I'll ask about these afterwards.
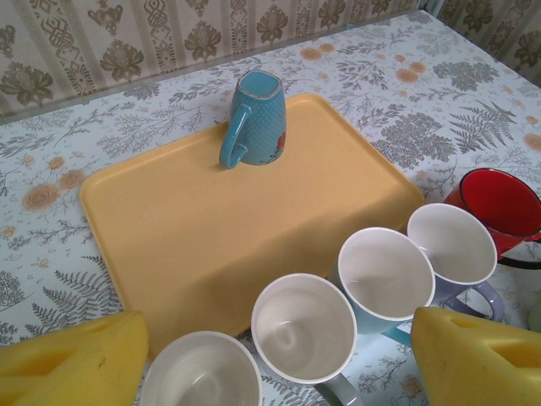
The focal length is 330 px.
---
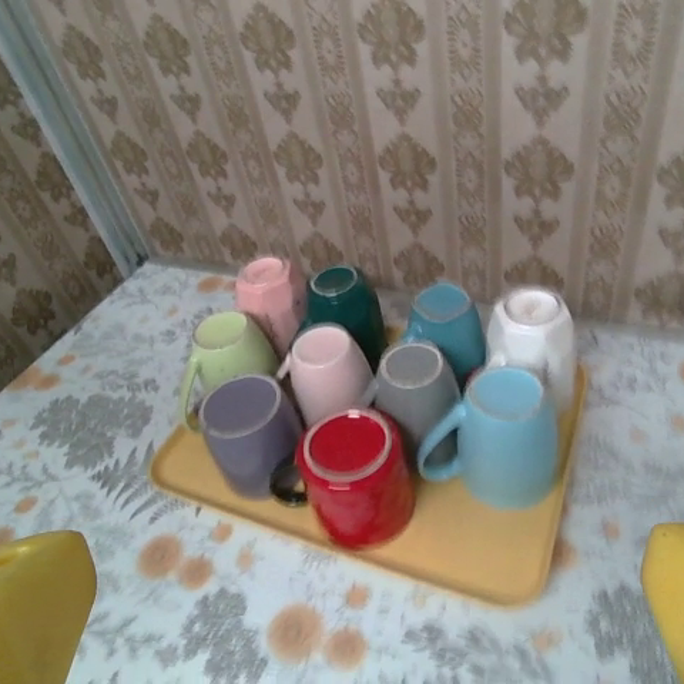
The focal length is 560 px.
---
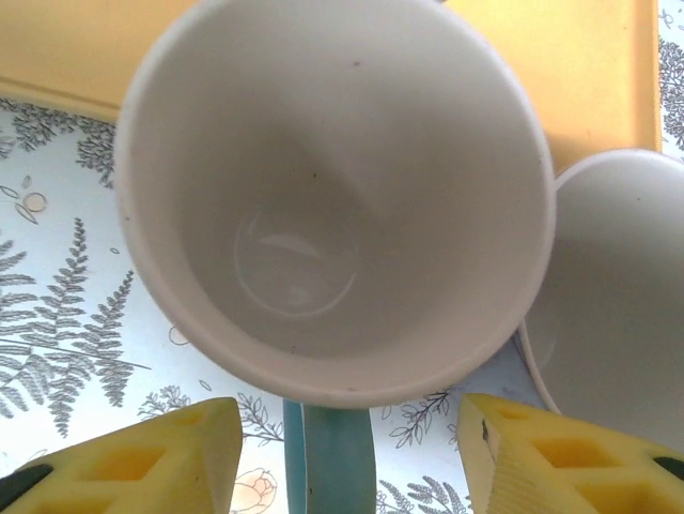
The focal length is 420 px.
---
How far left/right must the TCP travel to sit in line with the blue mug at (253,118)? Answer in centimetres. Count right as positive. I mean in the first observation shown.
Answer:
-2.7
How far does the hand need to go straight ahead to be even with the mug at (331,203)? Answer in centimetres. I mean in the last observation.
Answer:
7.8
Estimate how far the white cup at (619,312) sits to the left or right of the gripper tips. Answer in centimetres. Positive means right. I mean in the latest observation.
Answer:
+10.2
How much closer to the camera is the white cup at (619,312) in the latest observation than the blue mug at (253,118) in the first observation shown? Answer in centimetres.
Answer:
24.2
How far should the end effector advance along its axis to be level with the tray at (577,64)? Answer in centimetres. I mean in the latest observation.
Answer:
17.7
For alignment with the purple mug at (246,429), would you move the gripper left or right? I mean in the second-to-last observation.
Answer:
left
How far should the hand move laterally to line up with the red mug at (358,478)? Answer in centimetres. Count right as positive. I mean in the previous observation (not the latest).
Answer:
-0.2
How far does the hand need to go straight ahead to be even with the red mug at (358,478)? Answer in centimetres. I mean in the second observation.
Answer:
25.8
